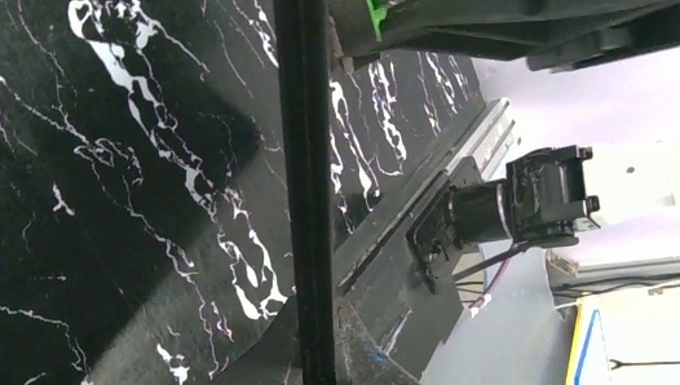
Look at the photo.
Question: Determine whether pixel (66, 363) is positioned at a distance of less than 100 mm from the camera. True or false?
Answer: false

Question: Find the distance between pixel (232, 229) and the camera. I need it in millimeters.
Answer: approx. 345 mm

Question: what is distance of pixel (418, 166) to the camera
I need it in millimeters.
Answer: approx. 572 mm

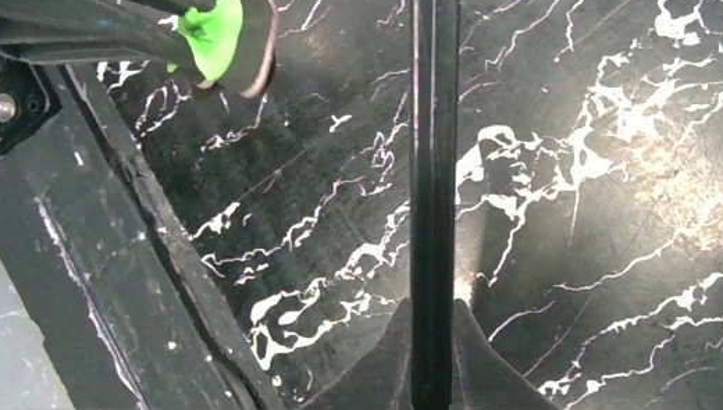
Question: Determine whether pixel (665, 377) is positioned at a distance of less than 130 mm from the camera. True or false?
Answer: false

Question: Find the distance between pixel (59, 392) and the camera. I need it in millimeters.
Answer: approx. 462 mm

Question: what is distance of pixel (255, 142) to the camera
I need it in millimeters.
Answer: approx. 399 mm

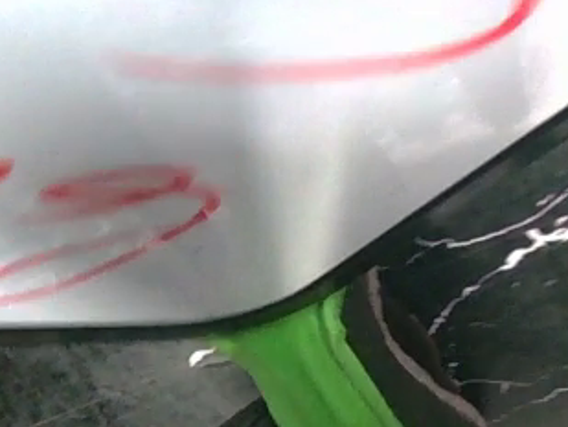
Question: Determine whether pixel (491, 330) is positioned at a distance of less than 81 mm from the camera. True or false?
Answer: false

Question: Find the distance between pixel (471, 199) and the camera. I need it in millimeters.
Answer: approx. 143 mm

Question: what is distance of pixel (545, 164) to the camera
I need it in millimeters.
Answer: approx. 139 mm

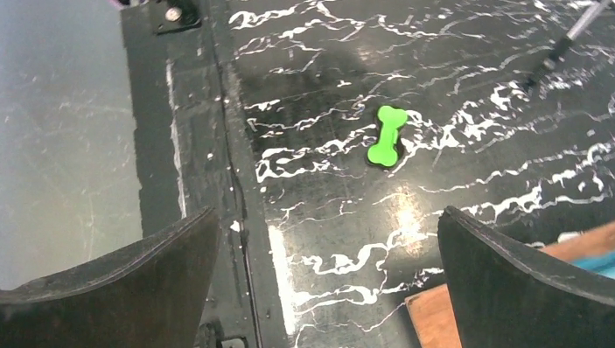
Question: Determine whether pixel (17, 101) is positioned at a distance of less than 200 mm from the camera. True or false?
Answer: false

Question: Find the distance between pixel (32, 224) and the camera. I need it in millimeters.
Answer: approx. 497 mm

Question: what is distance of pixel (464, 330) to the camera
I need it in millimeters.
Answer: approx. 116 mm

